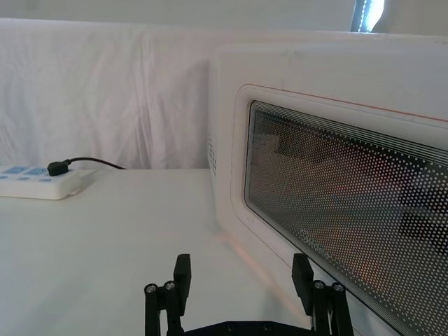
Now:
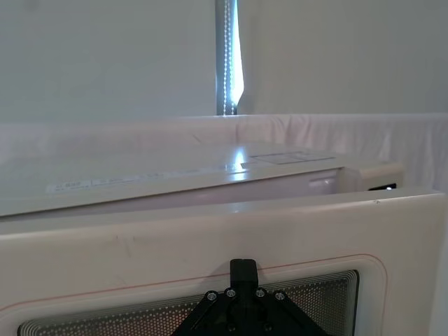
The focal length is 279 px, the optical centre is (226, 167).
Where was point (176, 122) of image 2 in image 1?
[321, 34]
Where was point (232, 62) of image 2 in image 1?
out of view
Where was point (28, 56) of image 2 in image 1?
out of view
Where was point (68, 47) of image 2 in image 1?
out of view
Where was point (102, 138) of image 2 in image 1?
[265, 42]
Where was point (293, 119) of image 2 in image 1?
[434, 40]
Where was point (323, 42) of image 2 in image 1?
out of view
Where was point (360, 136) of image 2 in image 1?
out of view
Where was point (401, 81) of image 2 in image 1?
out of view
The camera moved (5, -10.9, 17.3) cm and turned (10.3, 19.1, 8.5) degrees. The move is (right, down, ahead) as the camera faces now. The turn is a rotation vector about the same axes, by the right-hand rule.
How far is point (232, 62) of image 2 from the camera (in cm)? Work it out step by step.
Same point in image 1: out of view, so can't triangulate
Depth by eye ≈ 79.7 cm
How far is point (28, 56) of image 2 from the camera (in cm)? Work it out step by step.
Same point in image 1: out of view, so can't triangulate
Depth by eye ≈ 60.3 cm
